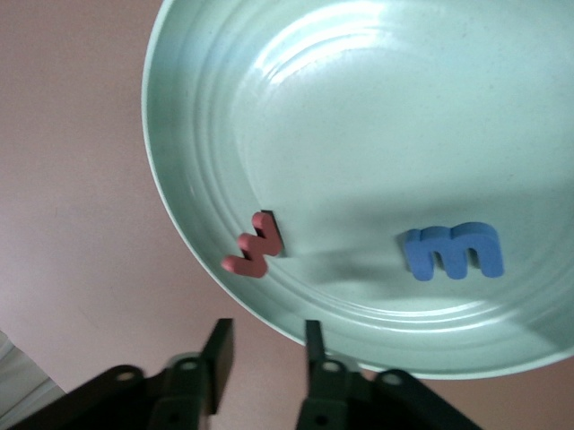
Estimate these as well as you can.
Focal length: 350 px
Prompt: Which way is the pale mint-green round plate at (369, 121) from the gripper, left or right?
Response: right

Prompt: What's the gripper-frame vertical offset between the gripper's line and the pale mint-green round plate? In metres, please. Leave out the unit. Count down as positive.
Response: -0.103

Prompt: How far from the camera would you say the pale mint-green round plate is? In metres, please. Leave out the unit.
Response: 0.138

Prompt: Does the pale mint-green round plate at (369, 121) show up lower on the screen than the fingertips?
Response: no

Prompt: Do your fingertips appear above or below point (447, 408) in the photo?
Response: above

